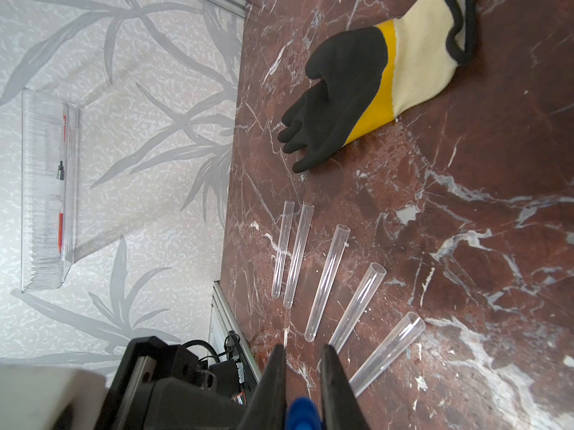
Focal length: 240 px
[request] How far is it from point [268, 257] over to the stopper @ [302, 411] (inches)? A rough figure will do.
[reply] I get 14 inches.
[request] How far is it from point [161, 97] over to point [298, 412] (inches)? A rough figure will do.
[reply] I get 28 inches.
[request] How far is it from point [568, 107] over to point [387, 296] (inches)? A rough figure will do.
[reply] I get 6 inches.
[request] How far is it from point [569, 262] over to point [394, 270] (inches)? A rough figure will do.
[reply] I get 4 inches.
